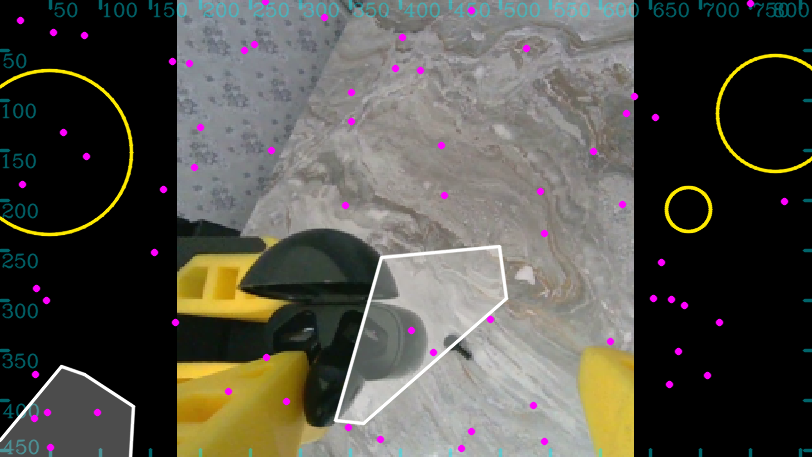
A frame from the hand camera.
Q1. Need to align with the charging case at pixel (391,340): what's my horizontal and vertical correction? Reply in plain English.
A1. 14mm left and 3mm up to line up with the charging case at pixel (391,340).

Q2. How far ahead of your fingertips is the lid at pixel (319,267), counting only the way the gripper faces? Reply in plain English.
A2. Roughly 10mm ahead of the tips.

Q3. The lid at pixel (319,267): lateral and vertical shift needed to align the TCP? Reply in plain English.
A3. 31mm left and 23mm up.

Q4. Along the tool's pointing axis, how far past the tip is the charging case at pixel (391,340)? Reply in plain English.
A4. 6mm or so.

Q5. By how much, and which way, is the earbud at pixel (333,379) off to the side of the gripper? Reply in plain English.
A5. Roughly 26mm left.

